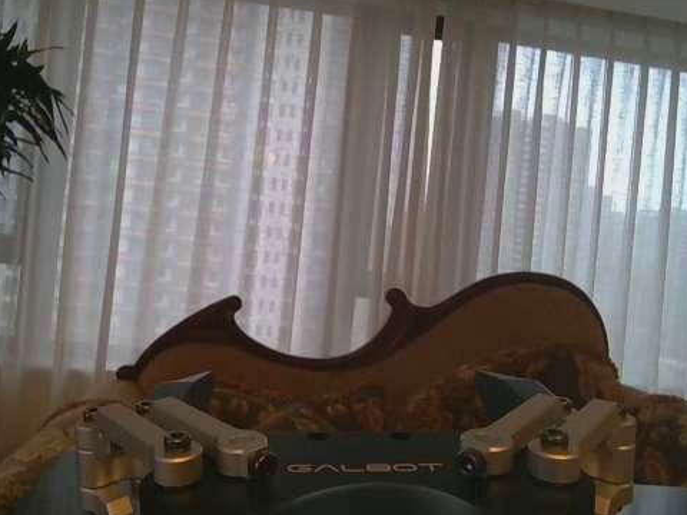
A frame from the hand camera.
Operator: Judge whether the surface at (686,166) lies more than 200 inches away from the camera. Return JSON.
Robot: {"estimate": false}
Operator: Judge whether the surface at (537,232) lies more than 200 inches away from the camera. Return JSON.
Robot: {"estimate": false}
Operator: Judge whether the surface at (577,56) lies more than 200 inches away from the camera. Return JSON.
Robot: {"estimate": false}
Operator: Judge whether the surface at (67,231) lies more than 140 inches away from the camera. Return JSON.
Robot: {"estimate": false}
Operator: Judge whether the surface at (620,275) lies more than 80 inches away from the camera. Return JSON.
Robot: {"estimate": true}
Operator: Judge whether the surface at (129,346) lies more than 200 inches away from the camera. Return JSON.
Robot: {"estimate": false}
